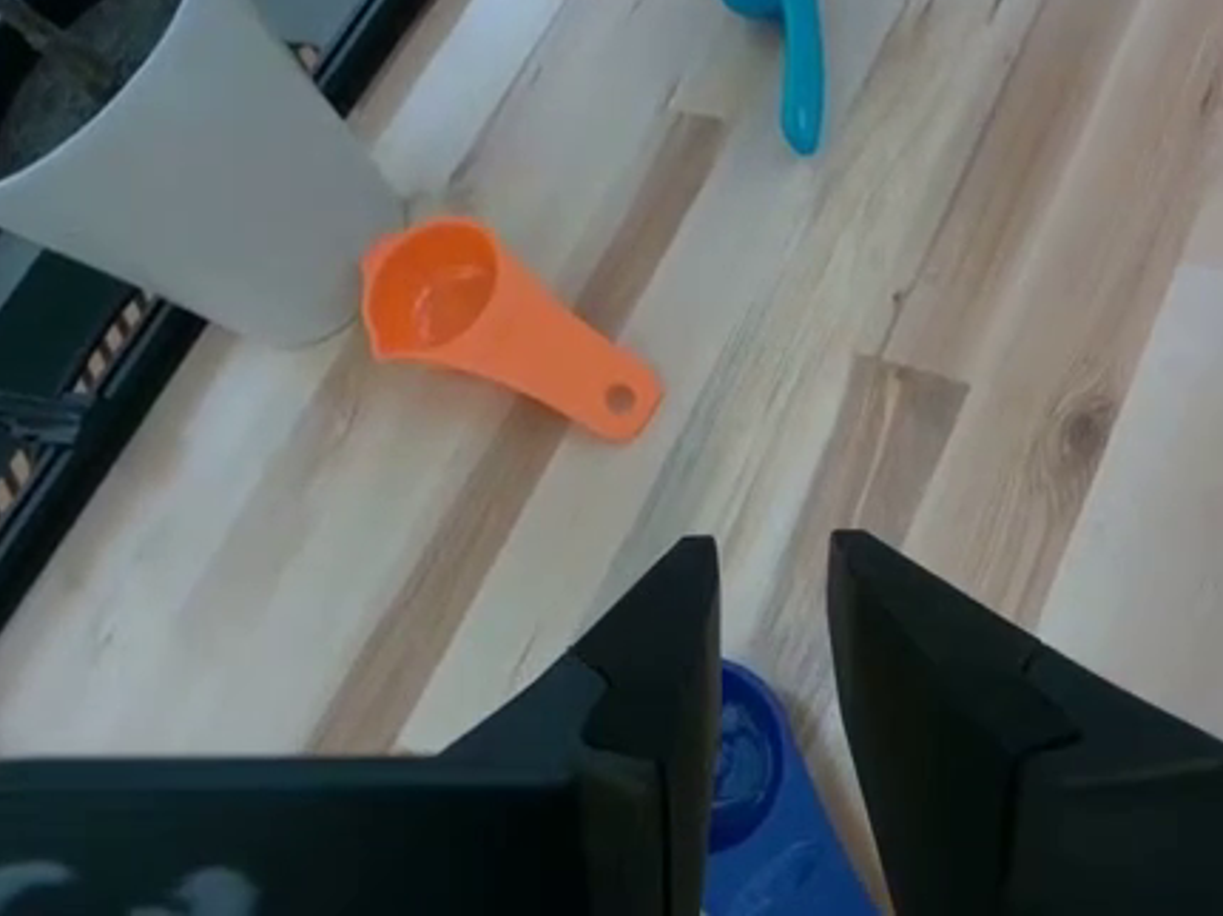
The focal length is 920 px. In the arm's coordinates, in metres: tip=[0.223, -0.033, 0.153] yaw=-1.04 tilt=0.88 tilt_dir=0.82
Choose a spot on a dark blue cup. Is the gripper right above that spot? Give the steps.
Dark blue cup: at (740, 749)
Spot straight below the gripper: (933, 756)
Error right in the image ~ -0.053 m
Error up in the image ~ 0.003 m
Image right, in the arm's axes = (cos(yaw), sin(yaw)) = (cos(-1.04), sin(-1.04)) = (0.506, -0.862)
Image up, in the arm's axes = (-sin(yaw), cos(yaw)) = (0.862, 0.506)
Move = error right * image right + error up * image up = -0.053 * (0.506, -0.862) + 0.003 * (0.862, 0.506) = (-0.024, 0.047) m
Target = tip + move = (0.223, -0.033) + (-0.024, 0.047) = (0.199, 0.014) m
Distance to move = sqrt((-0.024)**2 + 0.047**2) = 0.053 m
Lined up (within 0.02 m)? 0.053 >= 0.02, so no
